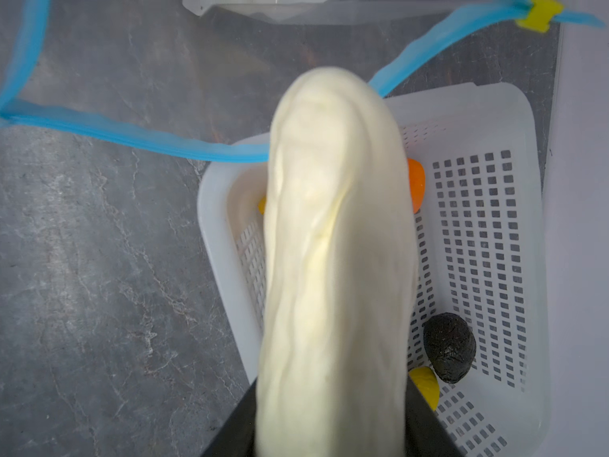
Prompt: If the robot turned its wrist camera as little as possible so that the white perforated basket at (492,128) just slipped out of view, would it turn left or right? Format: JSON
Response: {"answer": "left"}

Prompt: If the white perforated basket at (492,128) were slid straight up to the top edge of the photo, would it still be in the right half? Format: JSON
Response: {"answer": "yes"}

